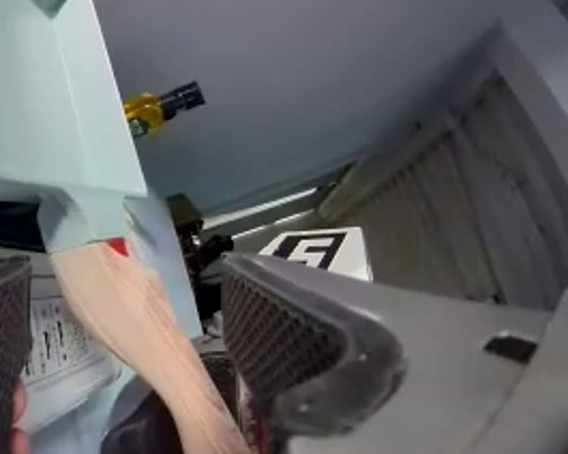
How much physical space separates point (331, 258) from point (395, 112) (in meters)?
1.828

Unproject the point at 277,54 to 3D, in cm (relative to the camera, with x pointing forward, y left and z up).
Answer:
(82.6, -1.1, 45.5)

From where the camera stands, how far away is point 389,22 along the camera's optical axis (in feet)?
3.028

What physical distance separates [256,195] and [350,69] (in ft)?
4.452

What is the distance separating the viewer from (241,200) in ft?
7.585

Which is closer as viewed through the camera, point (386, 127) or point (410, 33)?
point (410, 33)

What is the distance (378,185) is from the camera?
12.025 feet

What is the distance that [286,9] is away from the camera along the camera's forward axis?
662 millimetres

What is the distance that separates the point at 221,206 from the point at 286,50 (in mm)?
1554

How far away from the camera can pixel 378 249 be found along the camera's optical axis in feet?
15.344

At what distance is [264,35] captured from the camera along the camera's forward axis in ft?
2.357

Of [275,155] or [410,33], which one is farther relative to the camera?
[275,155]

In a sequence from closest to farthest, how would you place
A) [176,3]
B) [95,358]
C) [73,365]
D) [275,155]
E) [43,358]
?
[43,358] → [73,365] → [95,358] → [176,3] → [275,155]

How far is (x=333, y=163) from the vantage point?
7.650 feet

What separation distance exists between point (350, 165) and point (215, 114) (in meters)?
2.896

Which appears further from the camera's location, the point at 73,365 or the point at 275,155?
the point at 275,155

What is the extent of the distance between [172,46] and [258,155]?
3.118 feet

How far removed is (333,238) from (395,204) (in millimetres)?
3737

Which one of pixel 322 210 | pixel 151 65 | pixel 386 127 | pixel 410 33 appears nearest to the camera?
pixel 151 65

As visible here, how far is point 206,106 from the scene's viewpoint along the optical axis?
92.0 cm

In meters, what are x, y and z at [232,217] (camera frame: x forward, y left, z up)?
(4.029, 0.599, 0.103)

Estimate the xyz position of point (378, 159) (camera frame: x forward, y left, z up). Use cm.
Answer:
(323.2, -89.9, 58.5)

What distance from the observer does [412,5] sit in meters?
0.894
